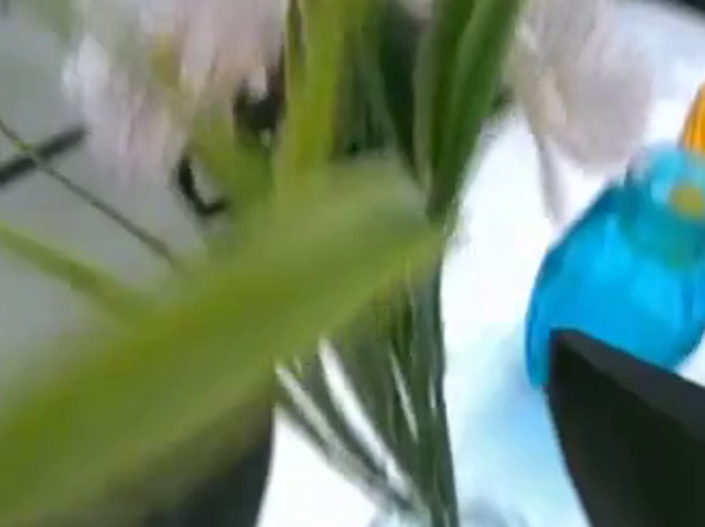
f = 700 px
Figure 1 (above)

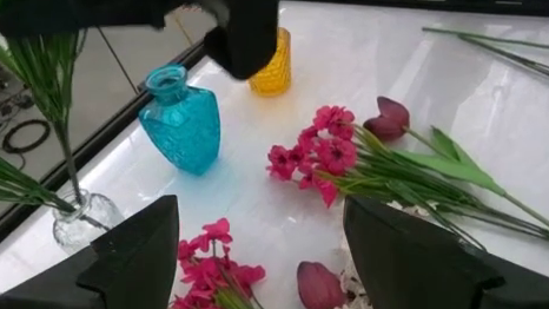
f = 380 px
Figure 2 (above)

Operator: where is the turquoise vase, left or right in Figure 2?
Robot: Left
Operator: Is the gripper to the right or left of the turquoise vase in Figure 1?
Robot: Left
